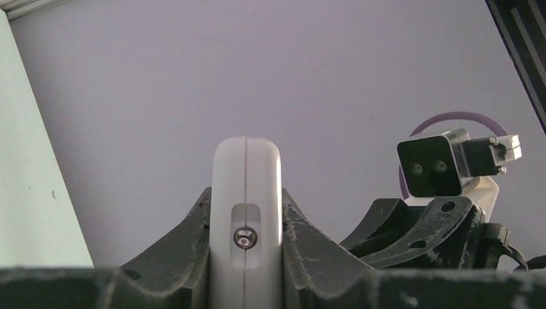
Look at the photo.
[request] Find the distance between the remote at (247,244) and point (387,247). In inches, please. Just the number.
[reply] 5.8
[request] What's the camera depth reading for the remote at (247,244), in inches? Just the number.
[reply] 3.6
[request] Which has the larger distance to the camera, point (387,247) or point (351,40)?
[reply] point (351,40)
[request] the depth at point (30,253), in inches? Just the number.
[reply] 23.5
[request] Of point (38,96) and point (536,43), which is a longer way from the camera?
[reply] point (536,43)
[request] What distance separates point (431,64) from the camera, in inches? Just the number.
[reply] 34.2
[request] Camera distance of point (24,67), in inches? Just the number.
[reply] 33.7
